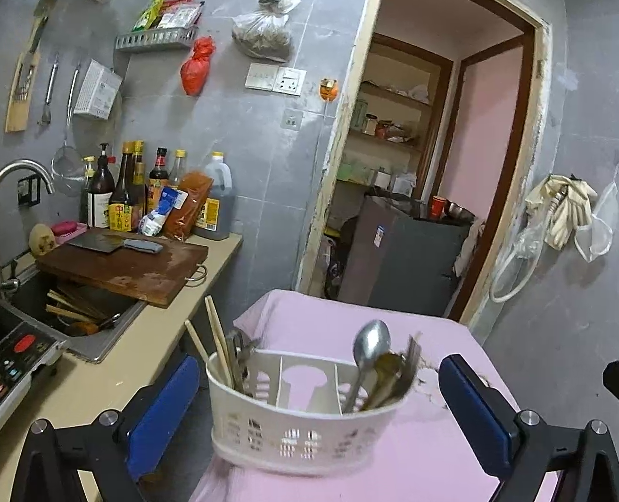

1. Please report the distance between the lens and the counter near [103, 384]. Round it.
0.28 m
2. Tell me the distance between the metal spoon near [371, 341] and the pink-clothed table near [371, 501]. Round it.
0.19 m
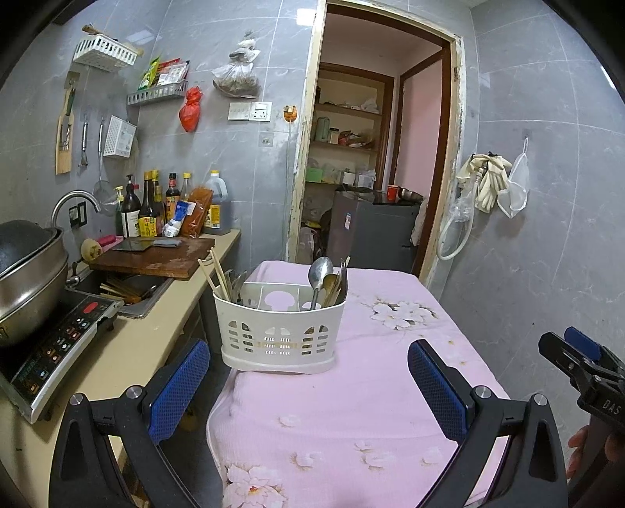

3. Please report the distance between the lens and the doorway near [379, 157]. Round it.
2.00 m
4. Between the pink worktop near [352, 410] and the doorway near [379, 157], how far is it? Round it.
2.20 m
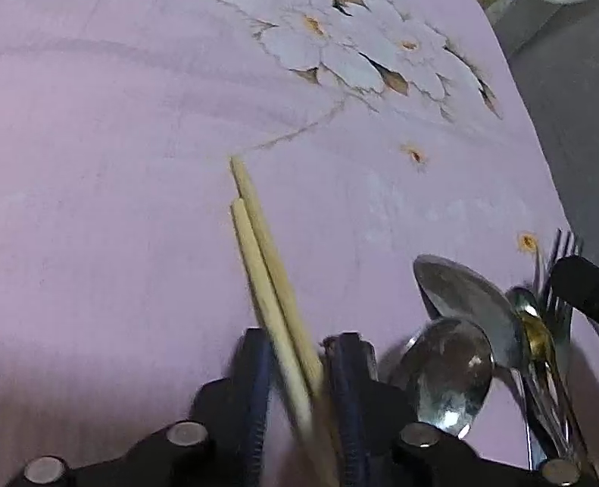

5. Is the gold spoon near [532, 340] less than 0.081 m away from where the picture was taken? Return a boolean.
false
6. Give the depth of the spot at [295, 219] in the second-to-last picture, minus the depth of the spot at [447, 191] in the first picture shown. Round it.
-0.79 m
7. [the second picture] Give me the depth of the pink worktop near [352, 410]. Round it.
0.30 m
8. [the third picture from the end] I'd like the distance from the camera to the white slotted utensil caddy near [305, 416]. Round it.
0.21 m
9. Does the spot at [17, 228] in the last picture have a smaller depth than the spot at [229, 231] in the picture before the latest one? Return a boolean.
true
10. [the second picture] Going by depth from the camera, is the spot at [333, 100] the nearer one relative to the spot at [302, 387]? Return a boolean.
false
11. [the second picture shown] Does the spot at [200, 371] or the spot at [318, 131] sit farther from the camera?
the spot at [318, 131]
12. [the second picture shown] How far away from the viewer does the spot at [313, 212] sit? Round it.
2.15 m
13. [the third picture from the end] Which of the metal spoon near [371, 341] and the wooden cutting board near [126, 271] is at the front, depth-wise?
the metal spoon
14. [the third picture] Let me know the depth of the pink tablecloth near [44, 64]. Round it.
0.13 m
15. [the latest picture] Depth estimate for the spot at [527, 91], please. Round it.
0.83 m
